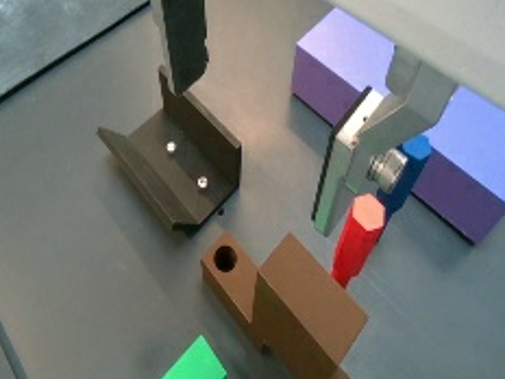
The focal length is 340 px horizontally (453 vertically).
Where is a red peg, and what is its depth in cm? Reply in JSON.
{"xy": [364, 225], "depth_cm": 22.0}
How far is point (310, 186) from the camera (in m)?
0.357
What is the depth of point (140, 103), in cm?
41.1
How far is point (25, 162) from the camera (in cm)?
37.4
